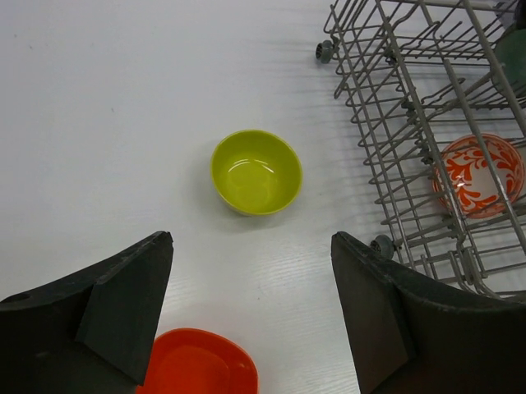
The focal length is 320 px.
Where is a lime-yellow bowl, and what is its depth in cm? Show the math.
Pixel: (256, 174)
Edge pixels: (223, 139), (288, 204)
Size in pixels = √((288 − 223)² + (204 − 139)²) = 92 px
True size ≈ 11.3 cm
Depth = focal length × true size ÷ size in pixels = 320 × 11.3 ÷ 92 = 39.3 cm
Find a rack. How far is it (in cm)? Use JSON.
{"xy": [419, 69], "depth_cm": 58.5}
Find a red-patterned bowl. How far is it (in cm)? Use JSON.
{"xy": [466, 164], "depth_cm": 47.4}
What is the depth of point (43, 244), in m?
0.35
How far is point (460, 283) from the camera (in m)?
0.30
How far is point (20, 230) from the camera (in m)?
0.35
